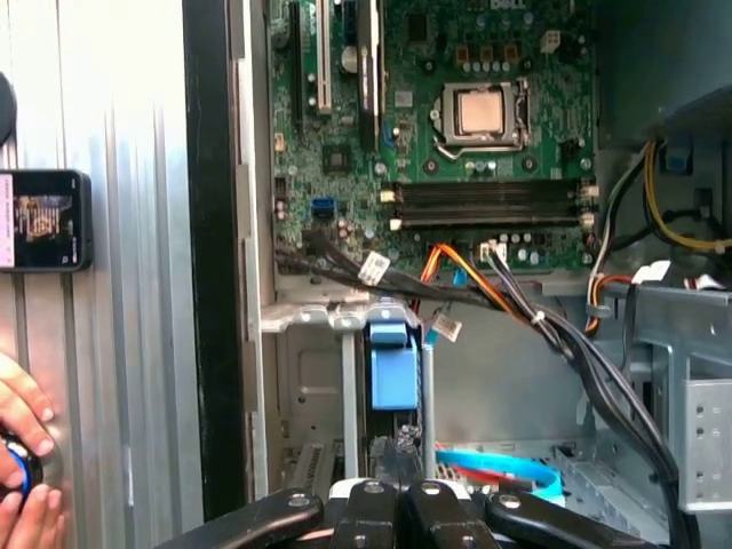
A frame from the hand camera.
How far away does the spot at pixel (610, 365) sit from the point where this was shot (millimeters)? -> 270 millimeters
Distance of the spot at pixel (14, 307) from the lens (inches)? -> 14.2 inches
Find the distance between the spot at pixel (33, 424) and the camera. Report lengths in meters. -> 0.349 meters
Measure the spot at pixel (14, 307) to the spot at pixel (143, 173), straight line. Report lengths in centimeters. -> 15.1 centimeters
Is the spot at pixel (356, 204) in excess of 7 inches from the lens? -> Yes
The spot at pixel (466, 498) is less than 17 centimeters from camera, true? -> Yes
